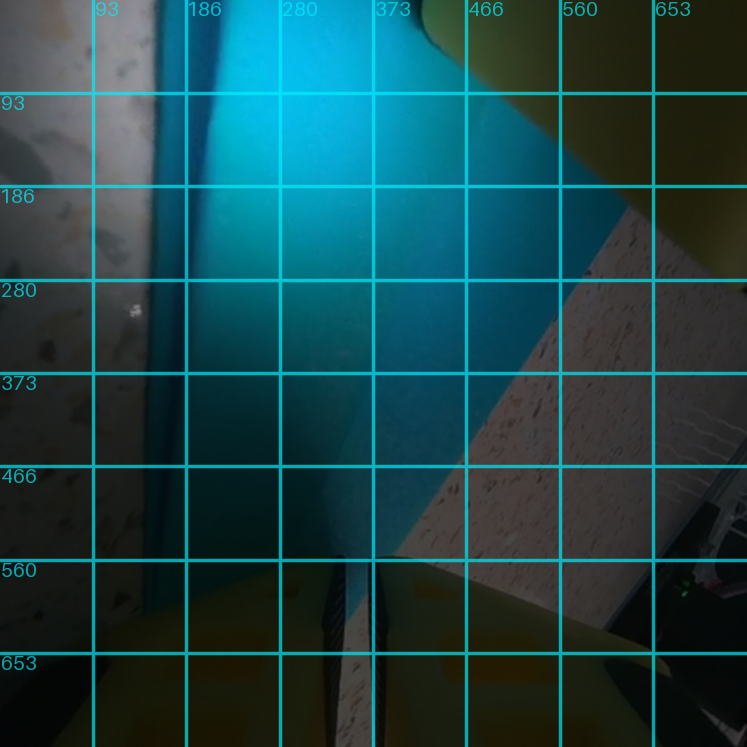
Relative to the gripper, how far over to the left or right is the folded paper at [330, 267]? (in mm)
To be in line with the folded paper at [330, 267], the fingertips should slide 3 mm to the left.

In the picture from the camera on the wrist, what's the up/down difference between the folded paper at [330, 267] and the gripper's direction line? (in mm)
In the gripper frame, the vertical correction needed to align with the folded paper at [330, 267] is 49 mm up.

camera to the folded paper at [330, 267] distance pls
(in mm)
The camera sees the folded paper at [330, 267] at a depth of 71 mm.

